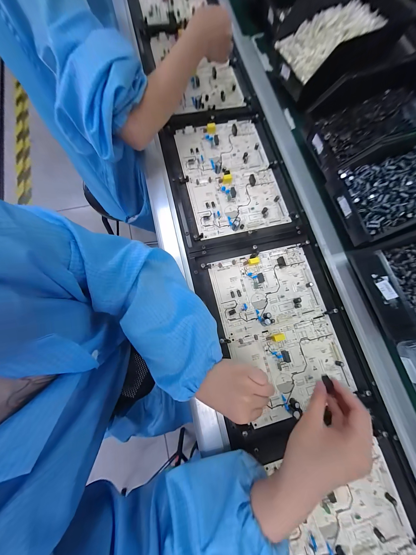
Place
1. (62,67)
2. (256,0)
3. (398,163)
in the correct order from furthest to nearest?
(256,0) → (398,163) → (62,67)

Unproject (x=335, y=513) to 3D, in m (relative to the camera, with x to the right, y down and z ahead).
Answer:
(0.191, 0.353, 0.279)

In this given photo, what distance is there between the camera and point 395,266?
0.326m

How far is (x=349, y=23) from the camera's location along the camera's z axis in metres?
0.388

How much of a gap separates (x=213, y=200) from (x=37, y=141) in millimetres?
1616

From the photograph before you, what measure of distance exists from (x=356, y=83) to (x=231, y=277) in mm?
424

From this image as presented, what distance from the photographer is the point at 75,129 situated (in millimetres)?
327

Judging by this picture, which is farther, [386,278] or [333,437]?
[386,278]

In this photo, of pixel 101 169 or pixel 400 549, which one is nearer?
pixel 400 549

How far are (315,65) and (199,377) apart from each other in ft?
2.161

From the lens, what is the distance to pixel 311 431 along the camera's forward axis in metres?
0.220

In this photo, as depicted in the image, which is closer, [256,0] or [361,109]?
[361,109]

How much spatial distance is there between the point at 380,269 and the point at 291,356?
8.23 inches

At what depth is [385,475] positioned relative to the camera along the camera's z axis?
11.56 inches

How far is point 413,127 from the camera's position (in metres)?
0.300

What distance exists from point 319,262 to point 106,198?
27.23 inches

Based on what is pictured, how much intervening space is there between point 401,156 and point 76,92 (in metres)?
0.543

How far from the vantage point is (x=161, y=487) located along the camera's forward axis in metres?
0.264

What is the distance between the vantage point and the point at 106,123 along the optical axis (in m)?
0.281

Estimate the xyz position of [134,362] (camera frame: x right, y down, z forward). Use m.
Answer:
(-0.156, 0.179, 0.393)

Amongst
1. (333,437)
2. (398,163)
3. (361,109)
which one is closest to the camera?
(333,437)

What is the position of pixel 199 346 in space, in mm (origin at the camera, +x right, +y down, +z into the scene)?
(-12, 89, 240)

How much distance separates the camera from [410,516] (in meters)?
0.283
